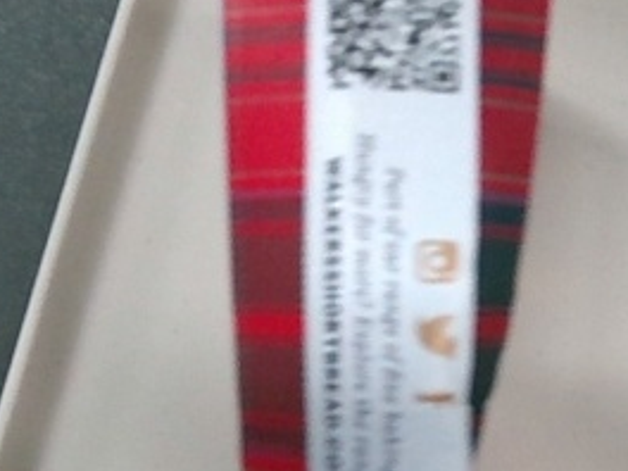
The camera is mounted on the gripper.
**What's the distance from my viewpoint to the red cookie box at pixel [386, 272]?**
Roughly 11.3 cm from the viewpoint.

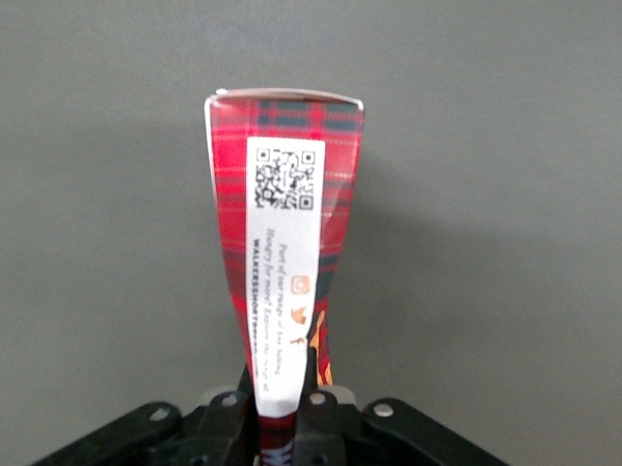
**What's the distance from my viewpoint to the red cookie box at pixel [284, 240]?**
Roughly 10.7 cm from the viewpoint.

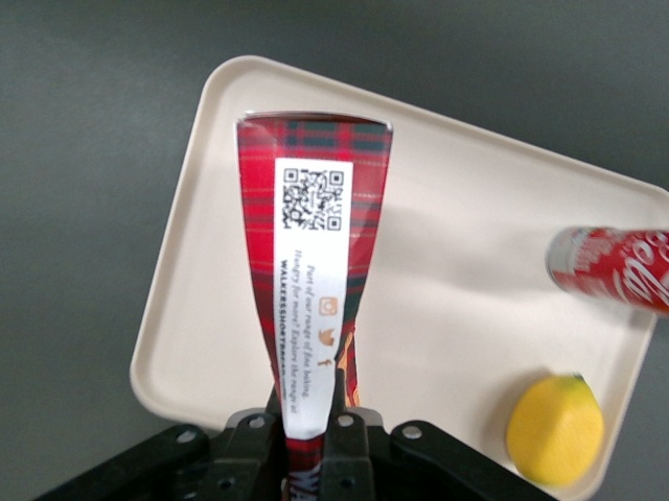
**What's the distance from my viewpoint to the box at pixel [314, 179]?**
Roughly 10.1 cm from the viewpoint.

